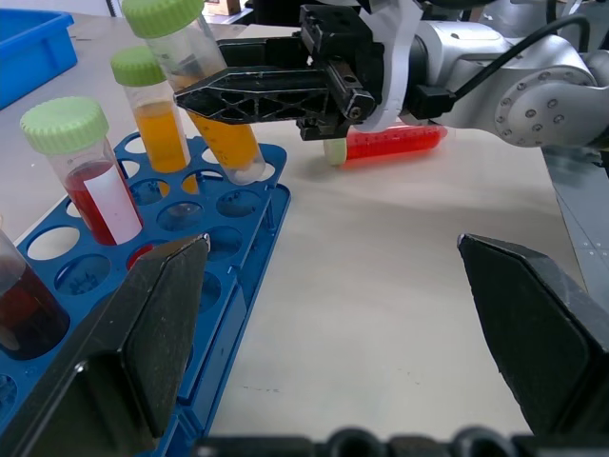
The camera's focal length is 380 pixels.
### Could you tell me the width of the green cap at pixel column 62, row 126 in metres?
Roughly 0.033 m

